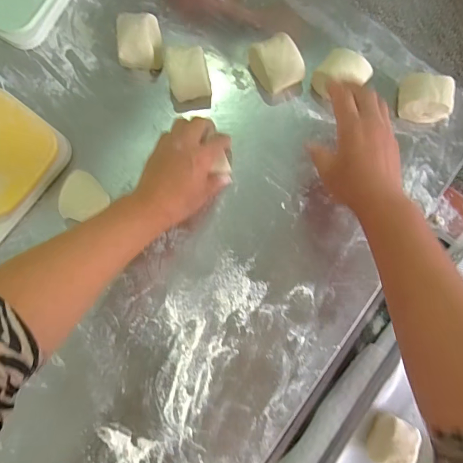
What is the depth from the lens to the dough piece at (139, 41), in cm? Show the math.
Edge pixels: (140, 12), (140, 70)
Real size across the view: about 7.7 cm
Size in the image = 70 - 12 = 58 px
Focal length: about 360 px
Depth = focal length * real size / size in the image = 360 * 7.7 / 58 = 47.8 cm
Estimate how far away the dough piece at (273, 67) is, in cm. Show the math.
Edge pixels: (256, 42), (282, 91)
Real size across the view: about 7.4 cm
Size in the image = sqrt((282 - 256)^2 + (91 - 42)^2) = 55 px
Depth = focal length * real size / size in the image = 360 * 7.4 / 55 = 48.4 cm
